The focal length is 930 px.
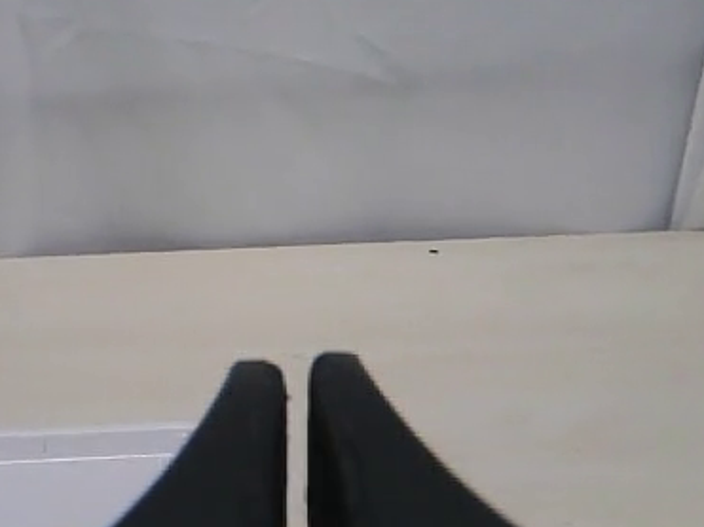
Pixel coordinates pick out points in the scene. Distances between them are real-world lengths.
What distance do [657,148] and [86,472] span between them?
0.460 meters

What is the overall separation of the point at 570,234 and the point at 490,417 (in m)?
0.252

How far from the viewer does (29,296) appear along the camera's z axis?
653 mm

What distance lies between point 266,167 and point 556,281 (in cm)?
22.2

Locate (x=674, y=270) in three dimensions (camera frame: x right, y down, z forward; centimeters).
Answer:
(22.3, 0.4, 68.3)

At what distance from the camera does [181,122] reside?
2.192 ft

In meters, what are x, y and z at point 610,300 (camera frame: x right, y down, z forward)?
(0.169, 0.024, 0.644)

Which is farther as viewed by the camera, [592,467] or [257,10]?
[257,10]

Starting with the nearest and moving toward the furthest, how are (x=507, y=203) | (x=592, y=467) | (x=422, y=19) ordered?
(x=592, y=467), (x=422, y=19), (x=507, y=203)

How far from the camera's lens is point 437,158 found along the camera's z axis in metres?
0.695

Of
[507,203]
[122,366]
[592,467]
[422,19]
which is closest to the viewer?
[592,467]

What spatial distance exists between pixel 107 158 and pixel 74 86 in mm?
59

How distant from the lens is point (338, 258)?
704 mm

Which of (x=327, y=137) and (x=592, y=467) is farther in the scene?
(x=327, y=137)

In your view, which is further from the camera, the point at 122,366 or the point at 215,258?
the point at 215,258

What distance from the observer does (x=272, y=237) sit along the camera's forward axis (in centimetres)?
72.0

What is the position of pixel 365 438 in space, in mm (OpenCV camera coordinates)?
(1, 17, 93)

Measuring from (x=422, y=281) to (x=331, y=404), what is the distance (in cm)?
57.0

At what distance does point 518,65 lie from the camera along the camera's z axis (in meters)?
0.664

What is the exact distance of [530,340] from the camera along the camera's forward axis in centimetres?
59.7

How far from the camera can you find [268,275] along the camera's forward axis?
2.229 ft

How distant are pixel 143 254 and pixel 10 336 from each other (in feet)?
0.452

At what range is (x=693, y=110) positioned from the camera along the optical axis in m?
0.686
